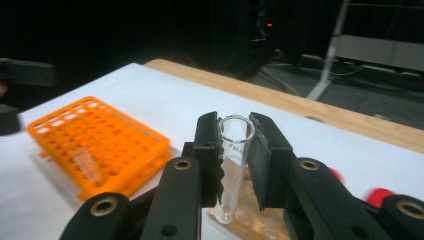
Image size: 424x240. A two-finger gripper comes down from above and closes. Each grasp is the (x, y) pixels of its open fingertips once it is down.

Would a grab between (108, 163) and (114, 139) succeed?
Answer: No

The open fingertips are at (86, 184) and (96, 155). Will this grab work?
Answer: Yes

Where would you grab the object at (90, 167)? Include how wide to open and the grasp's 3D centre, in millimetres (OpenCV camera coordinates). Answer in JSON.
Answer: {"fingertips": [[83, 189], [92, 152]], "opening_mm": 59, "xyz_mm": [-150, 60, 263]}

